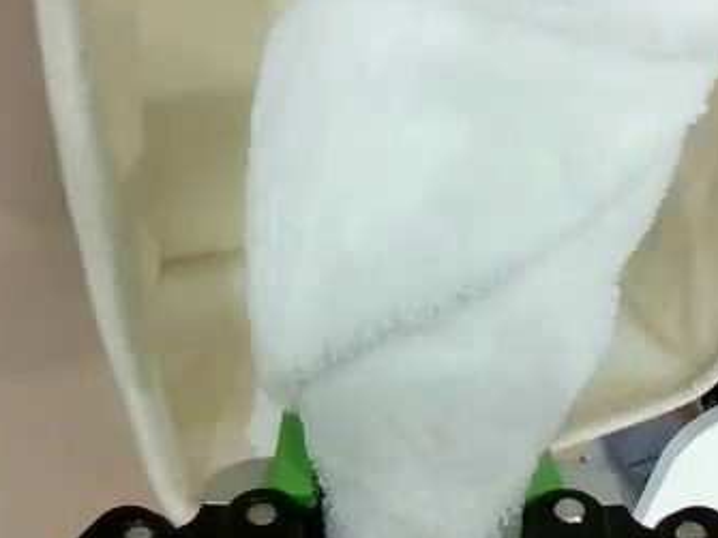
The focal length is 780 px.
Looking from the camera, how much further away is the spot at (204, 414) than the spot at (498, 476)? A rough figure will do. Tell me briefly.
The difference in camera distance, the spot at (204, 414) minus the spot at (498, 476), is 15 cm.
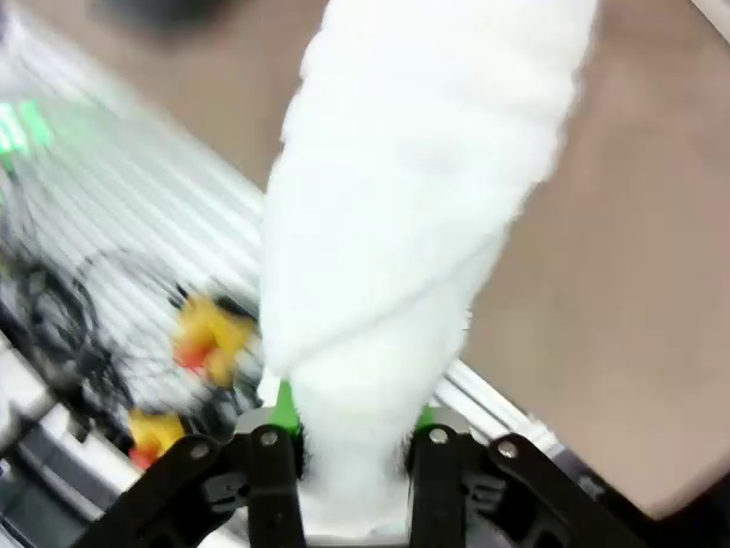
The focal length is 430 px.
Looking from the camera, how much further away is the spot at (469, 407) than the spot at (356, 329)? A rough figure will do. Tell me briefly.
The difference in camera distance, the spot at (469, 407) minus the spot at (356, 329), is 40 cm.
